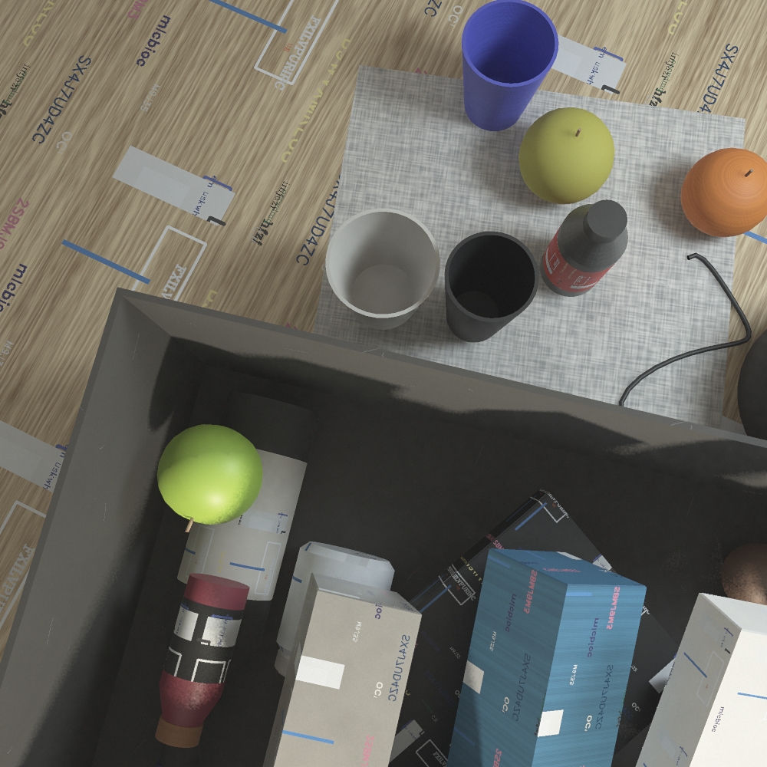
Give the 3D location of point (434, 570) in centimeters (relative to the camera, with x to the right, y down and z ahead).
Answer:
(4.3, 15.7, 63.8)

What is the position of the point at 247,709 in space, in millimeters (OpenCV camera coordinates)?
(-111, 266, 619)

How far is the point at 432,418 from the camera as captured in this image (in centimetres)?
65.6

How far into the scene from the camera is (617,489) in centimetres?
64.9

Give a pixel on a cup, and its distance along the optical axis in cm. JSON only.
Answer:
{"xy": [505, 57], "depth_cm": 68.4}

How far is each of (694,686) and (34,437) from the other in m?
0.546

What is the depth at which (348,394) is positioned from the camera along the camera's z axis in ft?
2.087

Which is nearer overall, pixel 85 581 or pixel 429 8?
pixel 85 581

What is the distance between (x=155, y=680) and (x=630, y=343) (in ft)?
1.627

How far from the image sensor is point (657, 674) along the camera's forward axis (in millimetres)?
539

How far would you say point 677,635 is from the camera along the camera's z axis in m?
0.629

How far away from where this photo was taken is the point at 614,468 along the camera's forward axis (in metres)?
0.652

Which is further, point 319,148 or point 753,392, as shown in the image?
point 319,148

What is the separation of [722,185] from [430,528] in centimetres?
37.4

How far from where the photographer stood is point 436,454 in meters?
0.654

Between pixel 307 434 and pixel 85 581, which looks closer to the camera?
pixel 85 581

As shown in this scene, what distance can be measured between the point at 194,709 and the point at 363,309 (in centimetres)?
34.6

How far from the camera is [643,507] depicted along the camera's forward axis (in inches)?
25.43
